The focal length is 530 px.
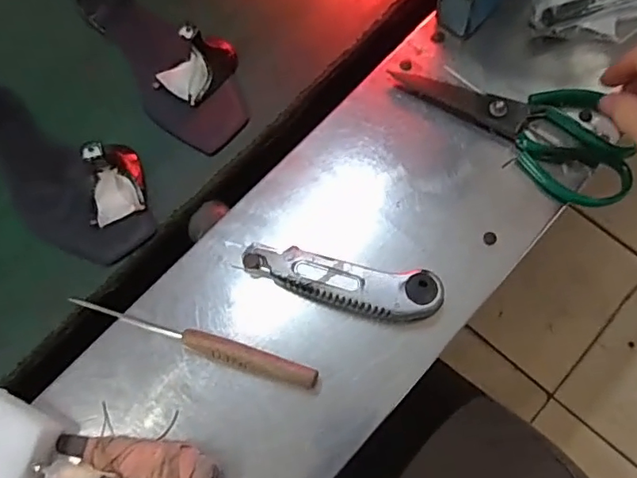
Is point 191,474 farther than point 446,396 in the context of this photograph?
No

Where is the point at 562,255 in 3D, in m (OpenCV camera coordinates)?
(0.574, 0.040, 1.233)

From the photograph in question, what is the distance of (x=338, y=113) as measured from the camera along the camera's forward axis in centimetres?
46.6

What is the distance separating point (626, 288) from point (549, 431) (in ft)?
1.239

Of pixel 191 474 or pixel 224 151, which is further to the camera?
pixel 224 151

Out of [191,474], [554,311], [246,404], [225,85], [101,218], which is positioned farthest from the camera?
[554,311]

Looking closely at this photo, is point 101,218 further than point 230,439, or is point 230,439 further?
point 101,218

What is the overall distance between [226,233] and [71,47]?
0.804 feet

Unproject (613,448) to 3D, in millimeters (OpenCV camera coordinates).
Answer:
(650, 460, 1116)

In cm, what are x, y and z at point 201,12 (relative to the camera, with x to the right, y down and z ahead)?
(-10.9, -21.1, 52.6)

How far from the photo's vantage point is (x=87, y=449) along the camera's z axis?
0.362 meters

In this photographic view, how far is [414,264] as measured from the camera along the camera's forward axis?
0.405 meters

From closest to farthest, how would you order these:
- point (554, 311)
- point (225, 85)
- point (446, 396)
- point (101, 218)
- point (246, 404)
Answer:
point (246, 404) → point (101, 218) → point (225, 85) → point (446, 396) → point (554, 311)

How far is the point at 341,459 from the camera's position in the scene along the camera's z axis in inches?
14.25

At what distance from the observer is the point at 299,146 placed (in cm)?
45.9

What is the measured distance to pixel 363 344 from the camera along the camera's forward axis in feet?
1.284

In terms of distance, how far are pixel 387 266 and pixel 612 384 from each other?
1.017 meters

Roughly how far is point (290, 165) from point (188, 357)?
0.176 metres

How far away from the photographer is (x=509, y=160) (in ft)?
1.445

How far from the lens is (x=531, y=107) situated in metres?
0.448

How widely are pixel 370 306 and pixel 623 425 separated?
41.33 inches

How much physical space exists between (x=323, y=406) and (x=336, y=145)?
0.700ft

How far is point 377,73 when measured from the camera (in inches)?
18.63
